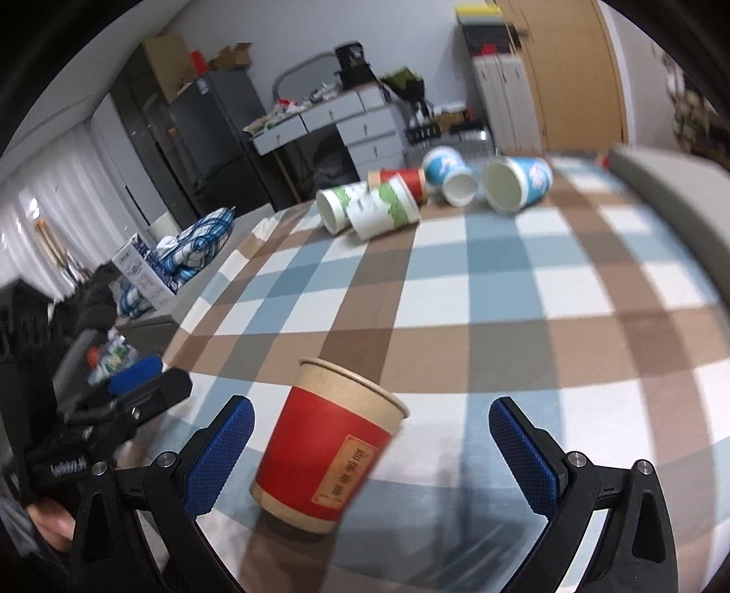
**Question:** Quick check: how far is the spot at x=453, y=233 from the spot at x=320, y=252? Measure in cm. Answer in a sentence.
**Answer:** The distance from the spot at x=453, y=233 to the spot at x=320, y=252 is 18.9 cm.

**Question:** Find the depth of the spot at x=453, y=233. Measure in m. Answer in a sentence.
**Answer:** The z-distance from the camera to the spot at x=453, y=233 is 0.315 m.

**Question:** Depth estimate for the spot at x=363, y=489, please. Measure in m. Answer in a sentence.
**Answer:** From the viewpoint of this photo, the spot at x=363, y=489 is 0.149 m away.

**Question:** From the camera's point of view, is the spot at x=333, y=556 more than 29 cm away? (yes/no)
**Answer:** No.

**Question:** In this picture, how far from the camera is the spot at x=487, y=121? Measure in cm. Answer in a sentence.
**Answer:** The distance between the lens and the spot at x=487, y=121 is 120.4 cm.

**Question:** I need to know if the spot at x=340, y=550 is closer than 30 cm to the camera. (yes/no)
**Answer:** Yes.

